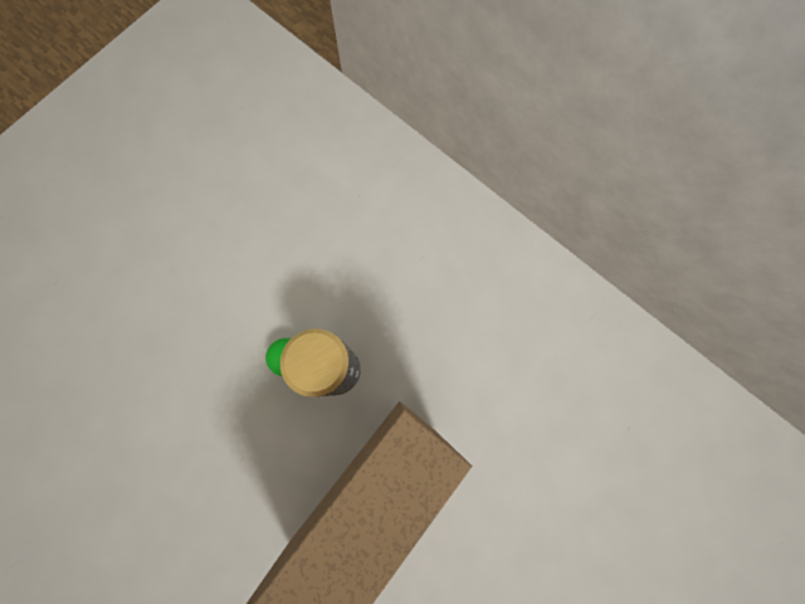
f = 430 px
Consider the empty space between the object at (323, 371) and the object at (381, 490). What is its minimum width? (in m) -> about 0.046 m
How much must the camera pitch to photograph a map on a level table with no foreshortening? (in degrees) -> about 12°
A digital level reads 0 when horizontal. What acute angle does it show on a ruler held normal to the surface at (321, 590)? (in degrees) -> about 90°
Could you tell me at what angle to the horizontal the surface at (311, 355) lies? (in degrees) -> about 0°
